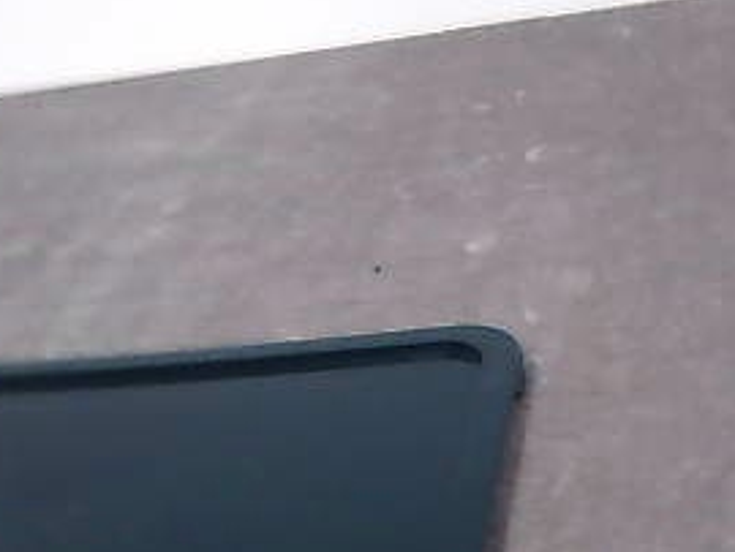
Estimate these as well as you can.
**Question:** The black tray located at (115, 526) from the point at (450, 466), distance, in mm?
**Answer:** Looks like 98 mm.

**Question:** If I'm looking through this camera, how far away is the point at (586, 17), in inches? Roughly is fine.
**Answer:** Around 28 in.

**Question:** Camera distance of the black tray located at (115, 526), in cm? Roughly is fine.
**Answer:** Depth: 36 cm.

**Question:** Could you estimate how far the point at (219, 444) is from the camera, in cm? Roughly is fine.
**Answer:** Its depth is about 38 cm.

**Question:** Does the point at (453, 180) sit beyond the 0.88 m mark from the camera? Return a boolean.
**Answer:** false

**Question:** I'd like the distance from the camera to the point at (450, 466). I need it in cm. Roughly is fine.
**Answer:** Roughly 35 cm from the viewpoint.

